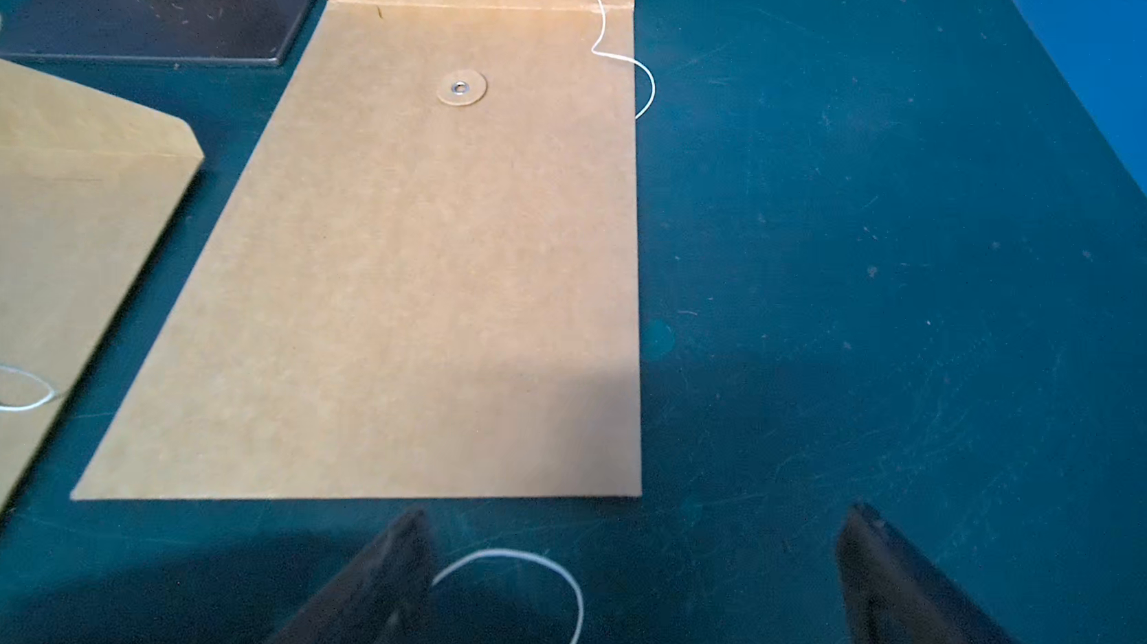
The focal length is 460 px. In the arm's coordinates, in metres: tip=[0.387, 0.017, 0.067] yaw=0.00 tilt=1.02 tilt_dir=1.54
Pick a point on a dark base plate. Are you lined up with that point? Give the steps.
Dark base plate: at (167, 10)
Spot straight below the gripper: (622, 554)
Offset right in the picture ≈ -0.249 m
Offset up in the picture ≈ 0.234 m
Picture right, in the arm's axes = (cos(yaw), sin(yaw)) = (cos(0.00), sin(0.00)) = (1.000, 0.000)
Picture up, in the arm's axes = (-sin(yaw), cos(yaw)) = (0.000, 1.000)
Move = offset right × picture right + offset up × picture up = -0.249 × (1.000, 0.000) + 0.234 × (0.000, 1.000) = (-0.249, 0.234) m
New position = tip + move = (0.387, 0.017) + (-0.249, 0.234) = (0.138, 0.251) m
Distance to move = √((-0.249)² + 0.234²) = 0.342 m
Lined up (within 0.02 m)? 0.342 ≥ 0.02, so no
